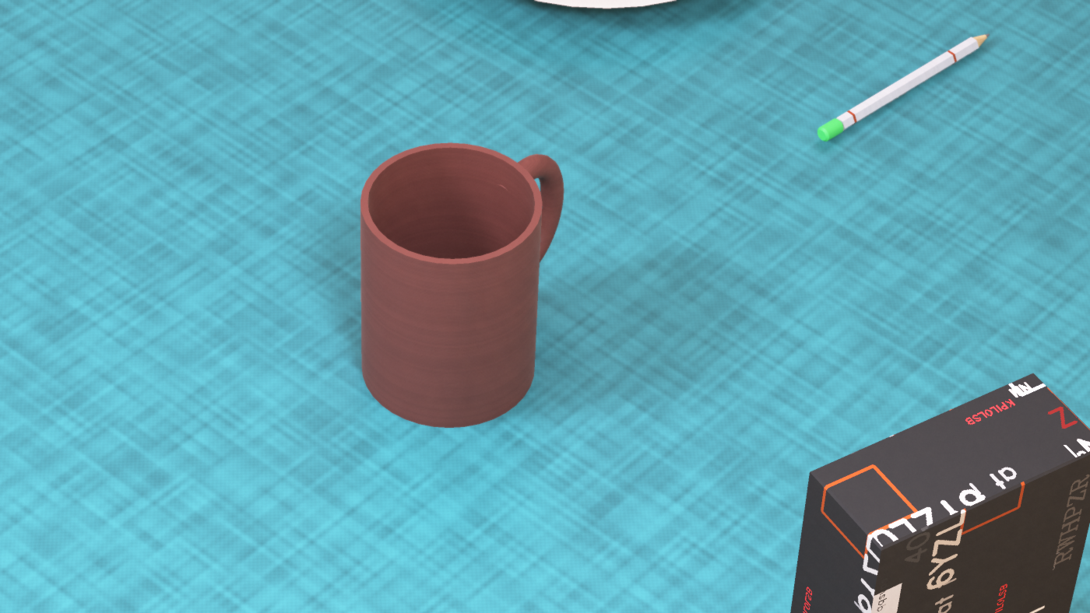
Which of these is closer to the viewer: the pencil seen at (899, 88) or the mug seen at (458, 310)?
The mug.
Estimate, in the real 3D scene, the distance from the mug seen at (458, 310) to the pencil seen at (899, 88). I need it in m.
About 0.31 m.
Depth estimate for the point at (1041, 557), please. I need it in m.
About 1.08 m.
